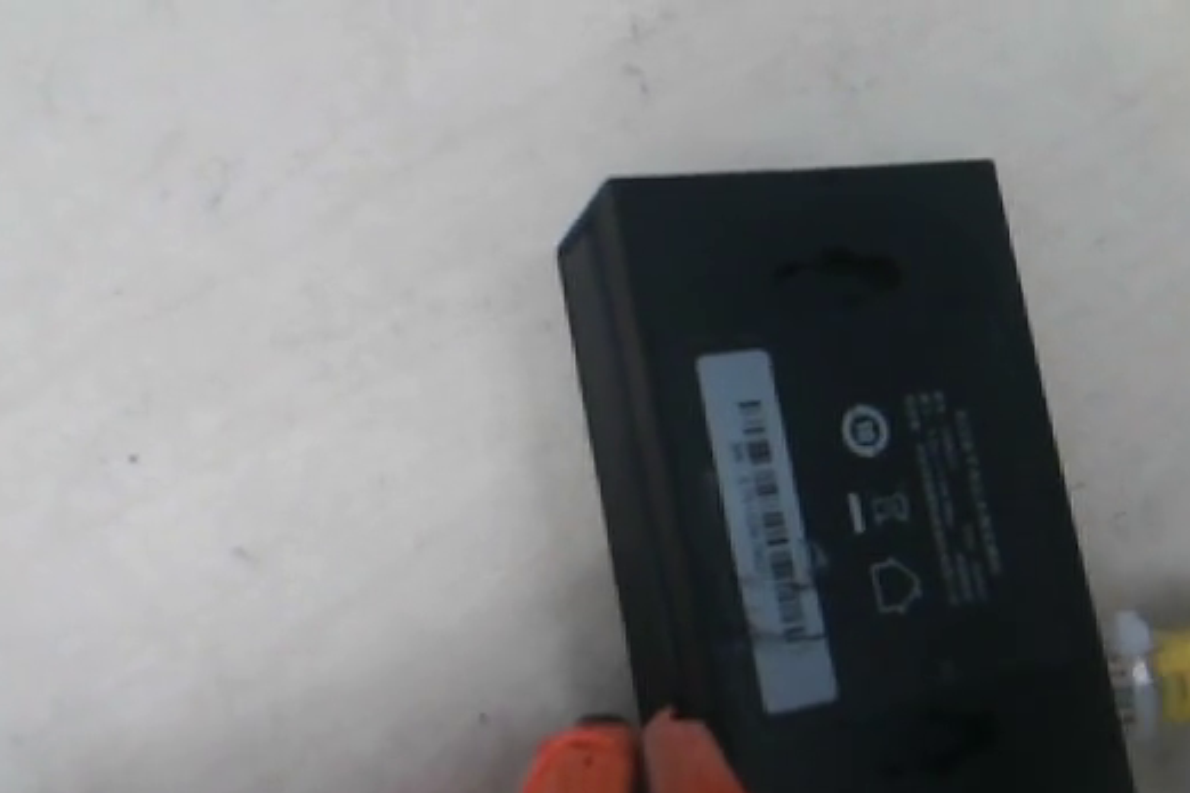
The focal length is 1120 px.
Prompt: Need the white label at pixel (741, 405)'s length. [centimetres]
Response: 3.9

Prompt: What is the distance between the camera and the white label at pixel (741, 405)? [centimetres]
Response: 12.3

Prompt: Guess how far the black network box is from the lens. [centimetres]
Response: 12.5

